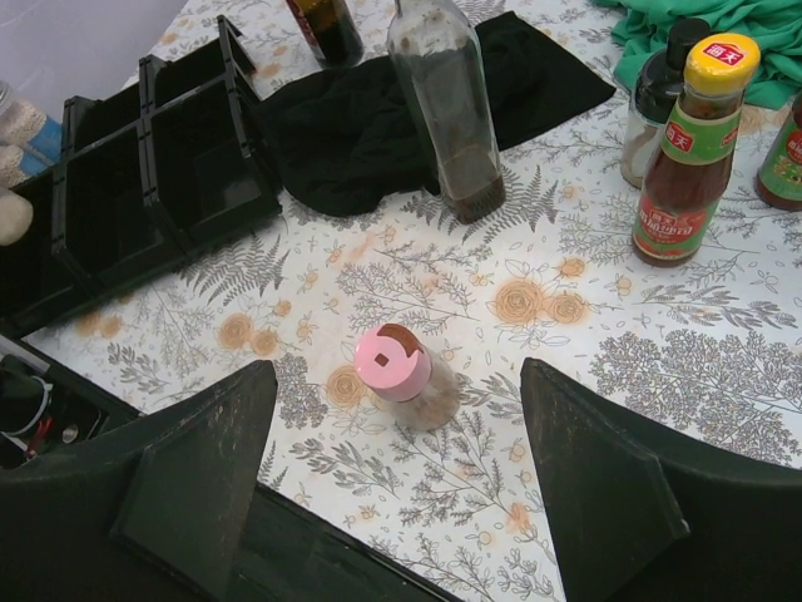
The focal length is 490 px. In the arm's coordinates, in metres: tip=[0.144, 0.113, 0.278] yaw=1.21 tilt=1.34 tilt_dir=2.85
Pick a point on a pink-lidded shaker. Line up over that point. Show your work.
Pink-lidded shaker: at (410, 376)
Where the gripper would land: (505, 477)
Gap right in the picture ≈ -0.044 m
Gap up in the picture ≈ 0.053 m
Picture right, in the arm's axes = (cos(yaw), sin(yaw)) = (cos(1.21), sin(1.21)) = (0.353, 0.936)
Picture up, in the arm's axes = (-sin(yaw), cos(yaw)) = (-0.936, 0.353)
Move = gap right * picture right + gap up * picture up = -0.044 * (0.353, 0.936) + 0.053 * (-0.936, 0.353) = (-0.065, -0.022) m
New position = tip + move = (0.144, 0.113) + (-0.065, -0.022) = (0.079, 0.091) m
Distance to move = sqrt((-0.065)^2 + (-0.022)^2) = 0.069 m
Already lined up (within 0.02 m)? 0.069 >= 0.02, so no
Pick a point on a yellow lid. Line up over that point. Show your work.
Yellow lid: at (722, 63)
Where the gripper would land: (505, 477)
Gap right in the picture ≈ 0.150 m
Gap up in the picture ≈ 0.175 m
Picture right, in the arm's axes = (cos(yaw), sin(yaw)) = (cos(1.21), sin(1.21)) = (0.353, 0.936)
Picture up, in the arm's axes = (-sin(yaw), cos(yaw)) = (-0.936, 0.353)
Move = gap right * picture right + gap up * picture up = 0.150 * (0.353, 0.936) + 0.175 * (-0.936, 0.353) = (-0.111, 0.202) m
New position = tip + move = (0.144, 0.113) + (-0.111, 0.202) = (0.033, 0.315) m
Distance to move = sqrt((-0.111)^2 + 0.202^2) = 0.230 m
Already lined up (within 0.02 m)? 0.230 >= 0.02, so no
